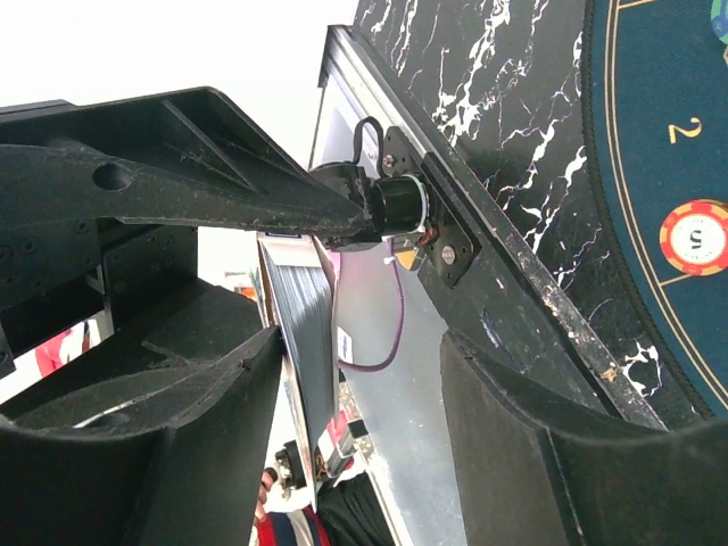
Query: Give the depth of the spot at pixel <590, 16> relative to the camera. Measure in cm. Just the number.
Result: 28.1
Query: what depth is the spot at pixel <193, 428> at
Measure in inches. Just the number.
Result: 2.8
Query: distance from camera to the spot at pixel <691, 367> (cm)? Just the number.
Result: 26.4
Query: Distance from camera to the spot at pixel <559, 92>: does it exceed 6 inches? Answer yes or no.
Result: yes
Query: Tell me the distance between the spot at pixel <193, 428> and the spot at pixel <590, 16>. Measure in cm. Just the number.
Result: 33.1
